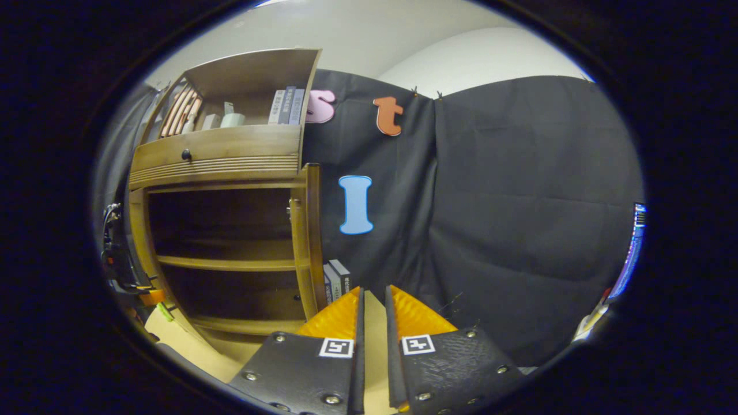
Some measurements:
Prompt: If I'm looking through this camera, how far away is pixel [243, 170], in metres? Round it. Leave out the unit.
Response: 0.29

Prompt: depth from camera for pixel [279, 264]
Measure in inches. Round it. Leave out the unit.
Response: 16

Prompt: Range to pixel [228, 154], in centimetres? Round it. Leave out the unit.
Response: 27

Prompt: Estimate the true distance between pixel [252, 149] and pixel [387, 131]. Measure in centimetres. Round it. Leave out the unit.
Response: 71

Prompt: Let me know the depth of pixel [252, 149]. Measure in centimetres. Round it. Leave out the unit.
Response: 30

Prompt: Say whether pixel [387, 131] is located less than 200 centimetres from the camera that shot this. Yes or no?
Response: Yes

